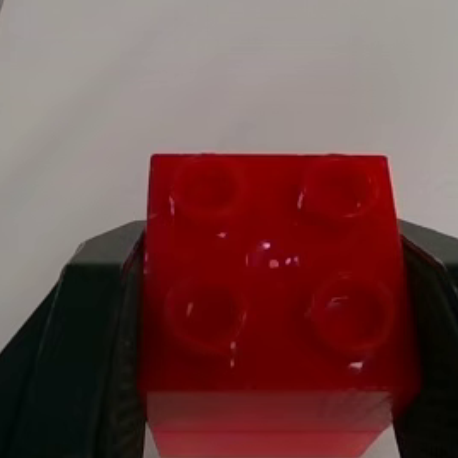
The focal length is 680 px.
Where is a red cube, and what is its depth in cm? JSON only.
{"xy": [281, 352], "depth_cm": 7.6}
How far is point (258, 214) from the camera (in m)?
0.083
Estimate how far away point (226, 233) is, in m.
0.082
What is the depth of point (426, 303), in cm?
7.5
